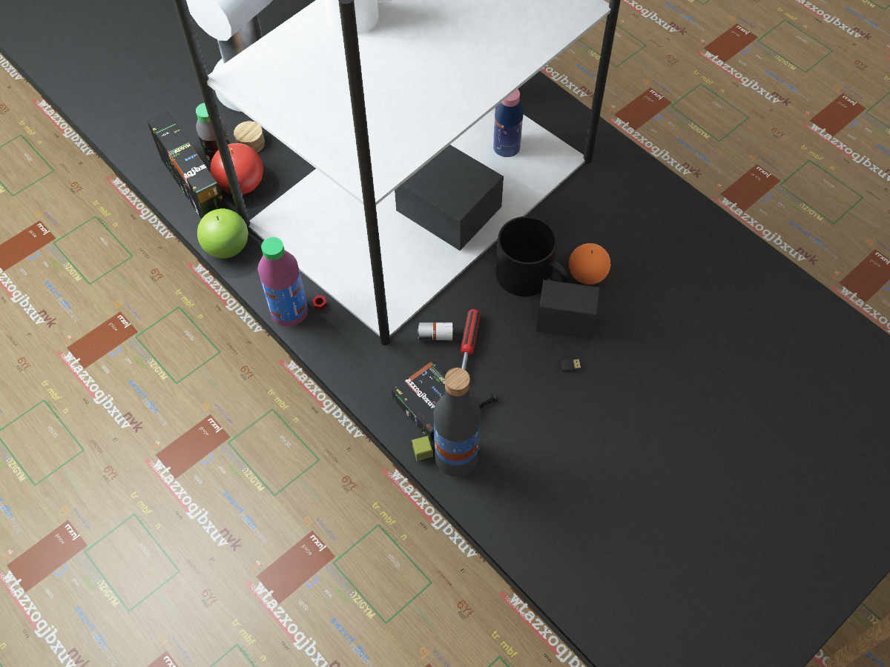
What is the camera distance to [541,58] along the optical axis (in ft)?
4.41

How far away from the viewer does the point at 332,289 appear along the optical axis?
5.050 feet

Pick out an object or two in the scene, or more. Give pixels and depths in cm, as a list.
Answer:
- block (422,448): 138.4 cm
- bottle (282,284): 141.6 cm

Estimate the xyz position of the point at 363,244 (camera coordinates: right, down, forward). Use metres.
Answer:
(-0.128, -0.139, 1.581)

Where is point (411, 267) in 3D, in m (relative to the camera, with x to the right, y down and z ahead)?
(-0.052, -0.102, 1.559)

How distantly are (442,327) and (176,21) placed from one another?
83.5 cm

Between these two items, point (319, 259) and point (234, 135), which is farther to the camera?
point (234, 135)

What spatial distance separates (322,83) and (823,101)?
1.80 meters

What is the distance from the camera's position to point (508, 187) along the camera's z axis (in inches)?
64.50

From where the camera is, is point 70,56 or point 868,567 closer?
point 868,567

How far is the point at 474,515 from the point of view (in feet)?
4.46

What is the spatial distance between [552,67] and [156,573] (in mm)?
1653

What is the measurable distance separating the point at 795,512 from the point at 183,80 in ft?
4.04

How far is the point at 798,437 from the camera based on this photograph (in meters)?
1.41

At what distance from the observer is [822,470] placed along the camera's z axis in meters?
1.39

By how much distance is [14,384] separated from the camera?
225.5cm

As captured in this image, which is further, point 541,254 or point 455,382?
point 541,254

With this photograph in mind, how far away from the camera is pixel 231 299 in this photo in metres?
2.37
